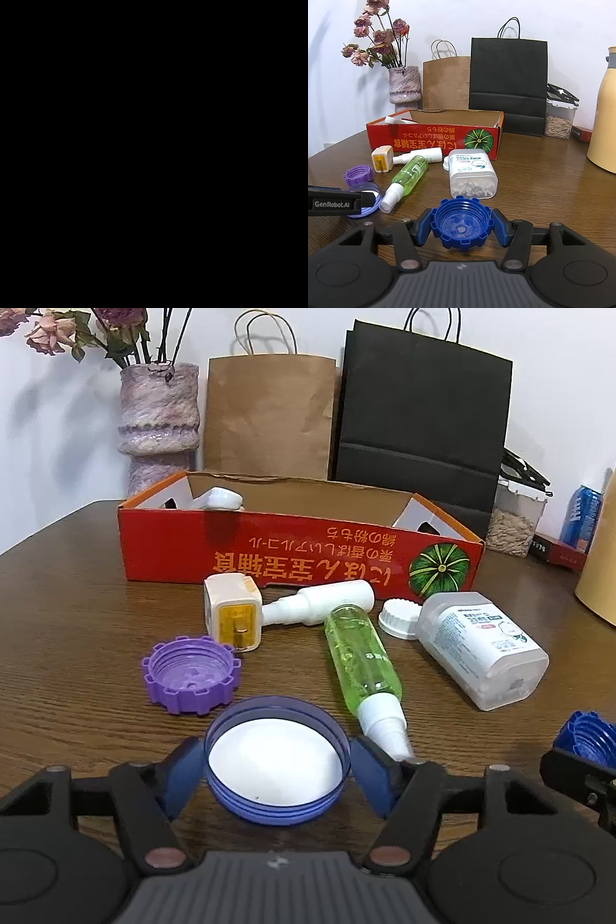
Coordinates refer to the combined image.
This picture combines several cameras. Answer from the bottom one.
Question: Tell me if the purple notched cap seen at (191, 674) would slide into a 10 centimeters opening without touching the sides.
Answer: yes

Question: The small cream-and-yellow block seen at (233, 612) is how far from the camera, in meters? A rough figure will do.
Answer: 0.23 meters, roughly.

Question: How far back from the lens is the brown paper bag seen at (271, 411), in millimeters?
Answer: I'd estimate 496 millimeters.

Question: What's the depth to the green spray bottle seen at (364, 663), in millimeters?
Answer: About 204 millimeters.

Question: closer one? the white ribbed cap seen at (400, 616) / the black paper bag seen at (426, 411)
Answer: The white ribbed cap is the nearer one.

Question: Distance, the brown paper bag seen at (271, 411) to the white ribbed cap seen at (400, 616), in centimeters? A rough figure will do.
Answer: Roughly 41 centimeters in a straight line.

